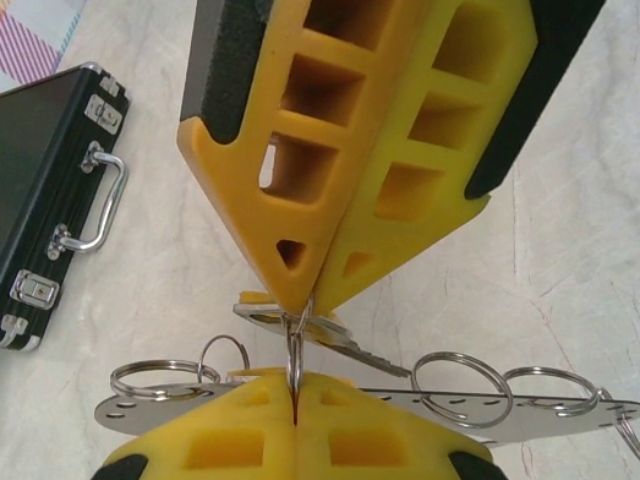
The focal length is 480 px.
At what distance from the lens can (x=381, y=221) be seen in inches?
3.17

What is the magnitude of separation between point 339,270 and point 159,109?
1.573 feet

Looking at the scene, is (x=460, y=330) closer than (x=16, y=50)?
Yes

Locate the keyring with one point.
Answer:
(397,399)

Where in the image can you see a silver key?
[360, 350]

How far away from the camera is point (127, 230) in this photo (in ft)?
1.466

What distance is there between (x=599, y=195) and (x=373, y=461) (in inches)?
9.91

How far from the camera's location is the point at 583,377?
0.240 meters

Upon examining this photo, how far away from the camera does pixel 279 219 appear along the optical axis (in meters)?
0.075

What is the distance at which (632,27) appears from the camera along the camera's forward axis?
30.2 cm

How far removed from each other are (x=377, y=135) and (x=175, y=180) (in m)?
0.400

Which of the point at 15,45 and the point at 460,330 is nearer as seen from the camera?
the point at 460,330

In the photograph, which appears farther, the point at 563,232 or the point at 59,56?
the point at 59,56

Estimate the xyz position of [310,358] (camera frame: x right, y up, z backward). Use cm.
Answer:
(-0.7, -7.5, -31.1)

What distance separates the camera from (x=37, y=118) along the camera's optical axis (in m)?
0.488

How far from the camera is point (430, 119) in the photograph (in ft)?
0.270

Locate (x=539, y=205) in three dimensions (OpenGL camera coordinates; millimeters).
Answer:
(127, 20, -284)

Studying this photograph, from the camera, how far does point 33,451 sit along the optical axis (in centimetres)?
38.7

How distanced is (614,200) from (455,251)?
0.288 feet
